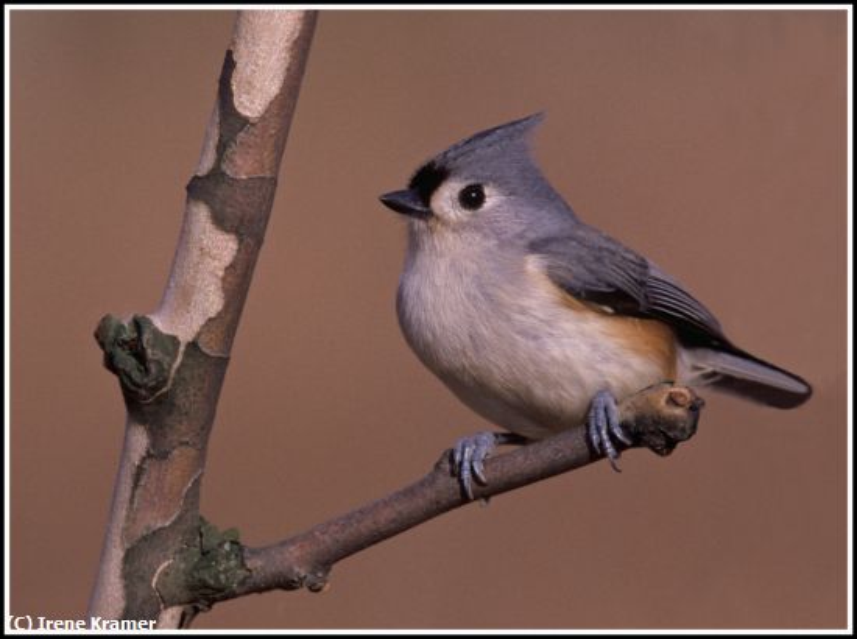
the bird depth from viewpoint: 43.2 cm
